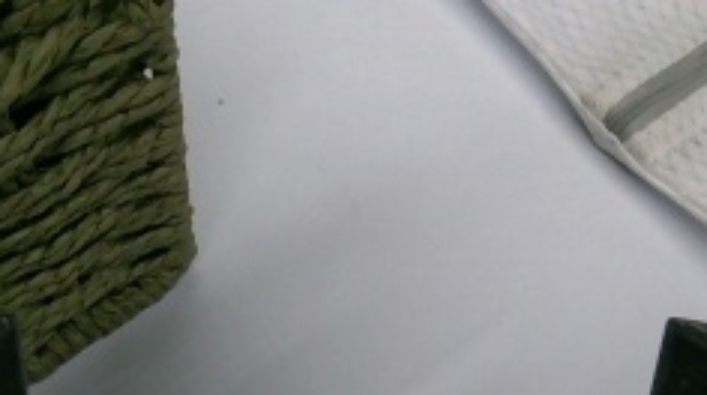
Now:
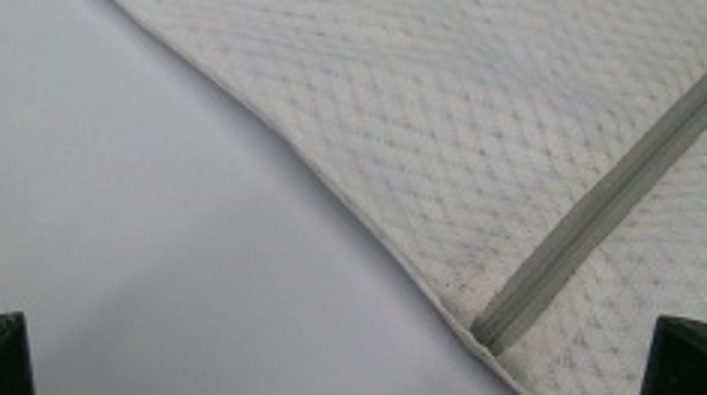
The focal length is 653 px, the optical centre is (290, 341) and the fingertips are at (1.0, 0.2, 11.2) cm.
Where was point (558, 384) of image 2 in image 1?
[674, 167]
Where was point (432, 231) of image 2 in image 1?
[576, 48]
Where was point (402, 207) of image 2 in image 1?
[552, 28]
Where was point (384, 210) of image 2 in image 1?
[538, 27]
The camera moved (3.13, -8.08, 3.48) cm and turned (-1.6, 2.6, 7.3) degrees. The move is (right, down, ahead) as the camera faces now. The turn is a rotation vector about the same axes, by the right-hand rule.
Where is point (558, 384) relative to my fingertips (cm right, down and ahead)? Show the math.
In image 1: (674, 167)
Lens distortion: small
Corrected for the turn = (674, 167) rotated by (1.6, -2.6, -7.3) degrees = (613, 107)
Shift in y = 107 - 384 = -277 px
Pixels from centre = 107 - 341 = -234 px
Depth = (focal length * move down - pixels from centre * move ahead) / shift = (653 * (-8.08) - (-234) * 3.48) / (-277) = (-5276.24 - (-814.32)) / (-277) = -4461.92 / (-277) = 16.1 cm
Right of the camera = (x - centre x) * depth / focal length = (558 - 290) * 16.1 / 653 = 6.6 cm
Down from the camera = (y - centre y) * depth / focal length = (384 - 341) * 16.1 / 653 = 1.1 cm
Offset = (right, down, depth) - fingertips = (6.6, 1.1, 16.1) - (1.0, 0.2, 11.2) = (5.6, 0.9, 4.9) cm
Would closing now pinch that exact spot? no
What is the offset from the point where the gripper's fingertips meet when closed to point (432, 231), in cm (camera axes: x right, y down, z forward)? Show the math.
In image 1: (576, 48)
Lens distortion: small
Corrected for the turn = (576, 48) rotated by (1.6, -2.6, -7.3) degrees = (505, -1)
Shift in y = -1 - 231 = -232 px
Pixels from centre = -1 - 341 = -342 px
Depth = (focal length * move down - pixels from centre * move ahead) / shift = (653 * (-8.08) - (-342) * 3.48) / (-232) = (-5276.24 - (-1190.16)) / (-232) = -4086.08 / (-232) = 17.6 cm
Right of the camera = (x - centre x) * depth / focal length = (432 - 290) * 17.6 / 653 = 3.8 cm
Down from the camera = (y - centre y) * depth / focal length = (231 - 341) * 17.6 / 653 = -3.0 cm
Offset = (right, down, depth) - fingertips = (3.8, -3.0, 17.6) - (1.0, 0.2, 11.2) = (2.8, -3.2, 6.4) cm
Would closing now pinch that exact spot? no
